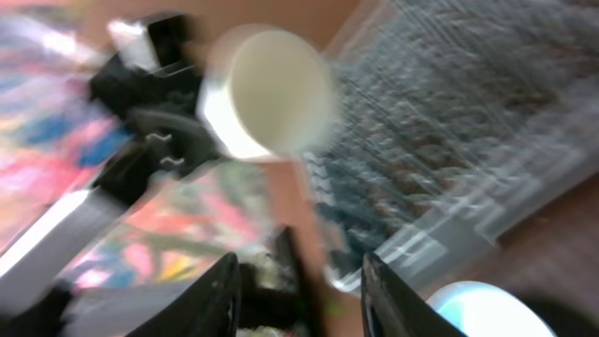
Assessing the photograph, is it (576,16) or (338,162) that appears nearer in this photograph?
(576,16)

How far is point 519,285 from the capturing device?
11.88 inches

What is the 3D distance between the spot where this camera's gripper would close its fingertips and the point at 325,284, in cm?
46.8

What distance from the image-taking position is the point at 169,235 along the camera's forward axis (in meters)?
0.911

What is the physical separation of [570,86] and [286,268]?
0.508m

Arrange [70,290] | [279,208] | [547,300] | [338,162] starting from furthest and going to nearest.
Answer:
1. [279,208]
2. [338,162]
3. [70,290]
4. [547,300]

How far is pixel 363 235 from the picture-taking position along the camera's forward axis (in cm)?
48.5

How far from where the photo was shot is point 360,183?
545mm

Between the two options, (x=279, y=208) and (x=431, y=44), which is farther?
(x=279, y=208)

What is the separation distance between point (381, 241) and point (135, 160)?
1.134 feet

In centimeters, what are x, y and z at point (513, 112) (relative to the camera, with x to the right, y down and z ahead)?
(26.7, -6.7, 37.1)

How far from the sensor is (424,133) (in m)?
0.474

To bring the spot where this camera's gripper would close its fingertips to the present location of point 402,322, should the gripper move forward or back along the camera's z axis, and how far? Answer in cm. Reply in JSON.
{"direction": "back", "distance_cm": 3.7}

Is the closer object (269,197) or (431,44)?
(431,44)

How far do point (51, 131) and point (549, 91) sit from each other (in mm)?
1099

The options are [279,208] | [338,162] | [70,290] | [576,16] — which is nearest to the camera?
[576,16]

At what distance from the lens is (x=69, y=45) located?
2.560ft

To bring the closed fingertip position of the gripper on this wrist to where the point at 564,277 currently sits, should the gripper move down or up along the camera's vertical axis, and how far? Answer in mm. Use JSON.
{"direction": "down", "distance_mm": 67}

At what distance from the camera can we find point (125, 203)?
32.8 centimetres

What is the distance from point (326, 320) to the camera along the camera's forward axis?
0.492m

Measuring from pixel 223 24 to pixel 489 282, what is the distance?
776mm

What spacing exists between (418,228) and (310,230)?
331 millimetres

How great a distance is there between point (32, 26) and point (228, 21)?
1.625 ft

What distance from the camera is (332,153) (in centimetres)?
65.6

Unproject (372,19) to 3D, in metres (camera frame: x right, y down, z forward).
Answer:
(0.163, -0.316, 0.646)

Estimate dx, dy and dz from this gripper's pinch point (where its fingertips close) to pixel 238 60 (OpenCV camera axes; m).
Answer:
(-0.036, -0.101, 0.094)

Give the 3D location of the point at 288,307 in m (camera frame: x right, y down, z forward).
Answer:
(-0.014, 0.241, 0.519)
